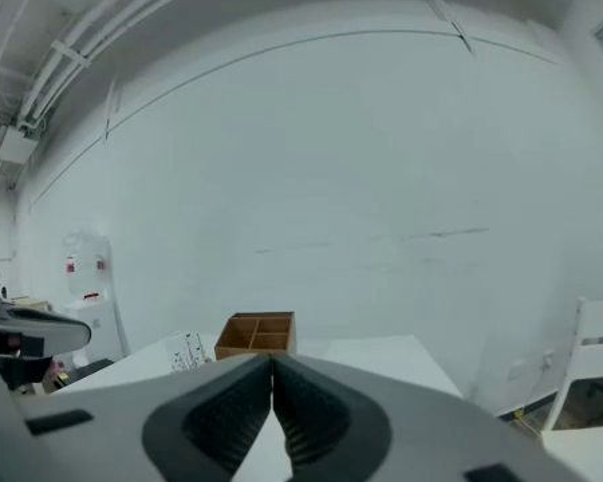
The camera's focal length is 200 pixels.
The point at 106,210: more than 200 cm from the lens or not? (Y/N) N
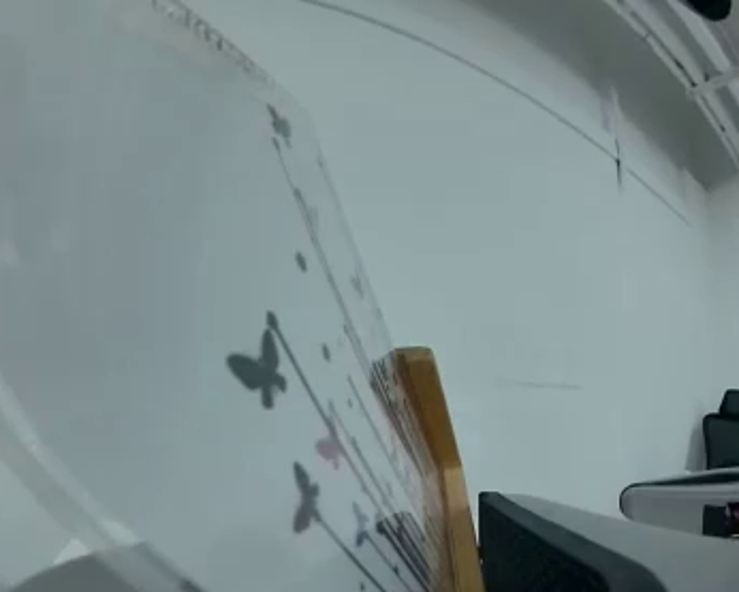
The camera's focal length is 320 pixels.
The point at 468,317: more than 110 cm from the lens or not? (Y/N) N
